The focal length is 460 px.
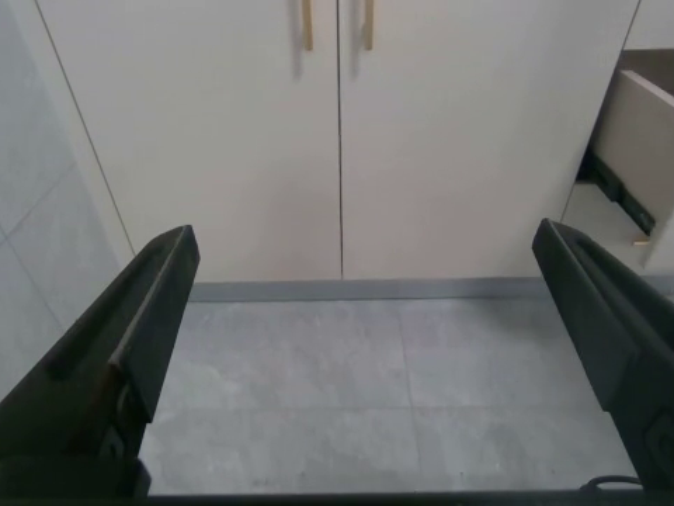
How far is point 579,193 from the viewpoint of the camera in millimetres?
825

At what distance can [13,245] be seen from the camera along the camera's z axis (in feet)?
2.004

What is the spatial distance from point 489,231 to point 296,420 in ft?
1.666

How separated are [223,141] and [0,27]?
0.321m

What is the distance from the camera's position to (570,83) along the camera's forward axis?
696 millimetres

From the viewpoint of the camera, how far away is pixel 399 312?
1.039m

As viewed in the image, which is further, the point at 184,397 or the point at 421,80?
the point at 184,397

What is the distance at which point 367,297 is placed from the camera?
1.063 m

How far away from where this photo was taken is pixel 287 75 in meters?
0.684

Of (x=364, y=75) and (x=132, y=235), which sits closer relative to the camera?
(x=364, y=75)

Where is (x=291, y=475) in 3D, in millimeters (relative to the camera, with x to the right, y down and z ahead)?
(-76, 368, 749)

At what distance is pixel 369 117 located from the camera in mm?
729

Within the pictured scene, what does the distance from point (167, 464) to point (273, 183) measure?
0.509m

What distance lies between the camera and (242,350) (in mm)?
957

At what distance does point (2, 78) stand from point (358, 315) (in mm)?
758

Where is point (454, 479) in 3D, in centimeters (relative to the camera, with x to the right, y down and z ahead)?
(19.1, 37.1, 74.0)

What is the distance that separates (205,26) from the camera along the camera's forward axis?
0.636 meters

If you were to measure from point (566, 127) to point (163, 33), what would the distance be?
634 millimetres

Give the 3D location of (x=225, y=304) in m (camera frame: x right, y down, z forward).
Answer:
(-0.260, 0.119, 1.063)

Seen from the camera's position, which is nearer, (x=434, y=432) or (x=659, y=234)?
(x=659, y=234)

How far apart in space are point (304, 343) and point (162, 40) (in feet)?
2.026
